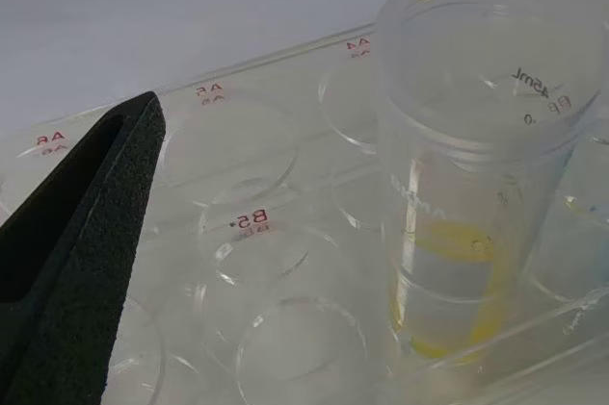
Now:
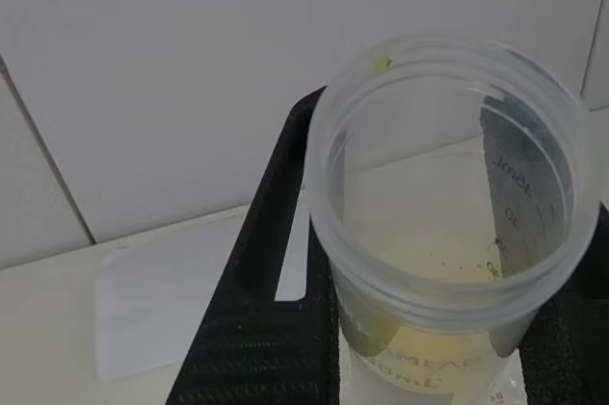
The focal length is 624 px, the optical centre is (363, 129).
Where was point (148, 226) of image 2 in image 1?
out of view
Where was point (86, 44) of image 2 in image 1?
out of view
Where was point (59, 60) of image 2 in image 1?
out of view
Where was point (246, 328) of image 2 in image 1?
on the gripper
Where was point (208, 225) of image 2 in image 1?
out of view
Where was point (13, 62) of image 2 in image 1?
out of view
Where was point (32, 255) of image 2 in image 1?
out of view
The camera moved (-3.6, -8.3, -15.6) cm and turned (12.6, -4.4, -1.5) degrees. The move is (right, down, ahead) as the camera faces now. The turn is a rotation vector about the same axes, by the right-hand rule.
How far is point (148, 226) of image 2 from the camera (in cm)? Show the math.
Same point in image 1: out of view, so can't triangulate
Depth by eye ≈ 46.2 cm
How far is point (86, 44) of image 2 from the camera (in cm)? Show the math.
Same point in image 1: out of view, so can't triangulate
Depth by eye ≈ 36.0 cm
